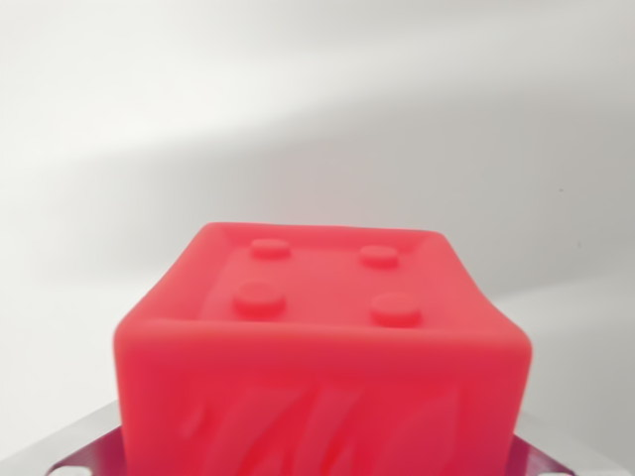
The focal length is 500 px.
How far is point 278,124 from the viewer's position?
0.160 meters

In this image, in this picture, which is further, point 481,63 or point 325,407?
point 481,63

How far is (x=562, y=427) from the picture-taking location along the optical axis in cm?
19.1

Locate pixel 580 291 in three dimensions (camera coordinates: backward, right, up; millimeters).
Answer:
(-175, 88, -18)

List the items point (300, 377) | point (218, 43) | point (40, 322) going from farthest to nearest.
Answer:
point (40, 322) > point (218, 43) > point (300, 377)

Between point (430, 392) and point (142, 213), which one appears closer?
point (430, 392)

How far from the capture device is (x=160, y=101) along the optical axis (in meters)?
0.159

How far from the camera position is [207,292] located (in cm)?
7.7

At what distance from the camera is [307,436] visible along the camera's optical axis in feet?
0.236

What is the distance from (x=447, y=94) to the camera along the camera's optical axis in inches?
6.20

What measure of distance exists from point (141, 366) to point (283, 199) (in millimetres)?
105

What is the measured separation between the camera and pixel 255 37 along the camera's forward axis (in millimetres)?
153

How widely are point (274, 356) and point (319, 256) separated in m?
0.029

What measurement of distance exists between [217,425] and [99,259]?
121mm

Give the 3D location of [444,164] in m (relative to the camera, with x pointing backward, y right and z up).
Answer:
(-0.164, 0.039, 0.025)

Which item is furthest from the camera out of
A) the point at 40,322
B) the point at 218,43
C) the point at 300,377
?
the point at 40,322

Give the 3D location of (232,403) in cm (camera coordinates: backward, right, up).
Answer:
(-7.0, -1.3, -2.3)

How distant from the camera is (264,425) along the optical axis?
71 millimetres

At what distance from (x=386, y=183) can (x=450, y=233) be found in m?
0.028

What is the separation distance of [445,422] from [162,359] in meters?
0.041

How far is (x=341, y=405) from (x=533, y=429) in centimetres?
3.7

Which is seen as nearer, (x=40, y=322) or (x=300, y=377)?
(x=300, y=377)

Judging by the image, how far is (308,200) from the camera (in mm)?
167
